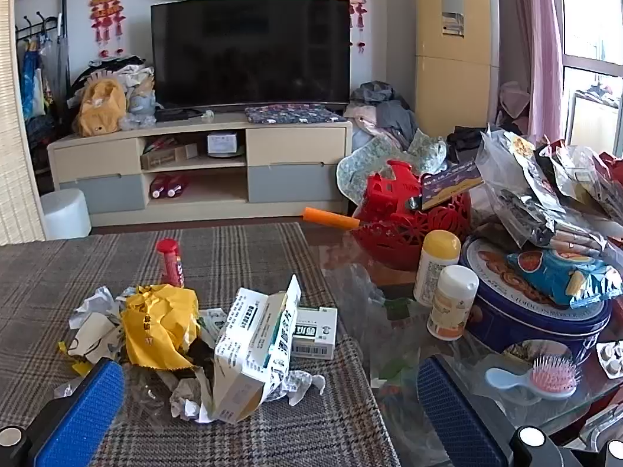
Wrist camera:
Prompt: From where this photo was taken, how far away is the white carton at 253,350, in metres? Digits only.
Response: 0.334

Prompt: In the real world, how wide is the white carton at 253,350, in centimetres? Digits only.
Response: 7.0

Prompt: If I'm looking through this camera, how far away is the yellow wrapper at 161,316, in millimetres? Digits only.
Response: 339

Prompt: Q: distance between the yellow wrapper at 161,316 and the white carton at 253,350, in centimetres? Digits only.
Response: 9.5

